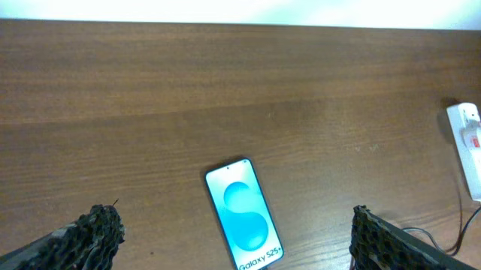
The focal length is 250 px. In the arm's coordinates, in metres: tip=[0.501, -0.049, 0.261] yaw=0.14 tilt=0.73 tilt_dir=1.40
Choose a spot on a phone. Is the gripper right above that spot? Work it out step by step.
Phone: pixel (251, 235)
Where the gripper would land: (188, 200)
Gap right in the picture ≈ 0.092 m
Gap up in the picture ≈ -0.048 m
Picture right, in the arm's axes = (cos(yaw), sin(yaw)) = (cos(0.14), sin(0.14)) = (0.990, 0.140)
Picture up, in the arm's axes = (-sin(yaw), cos(yaw)) = (-0.140, 0.990)
Move = gap right · picture right + gap up · picture up = 0.092 · (0.990, 0.140) + (-0.048) · (-0.140, 0.990) = (0.098, -0.035) m
New position = tip + move = (0.501, -0.049) + (0.098, -0.035) = (0.599, -0.084) m
Distance to move = √(0.098² + (-0.035)²) = 0.104 m
Lined up (within 0.02 m)? 0.104 ≥ 0.02, so no
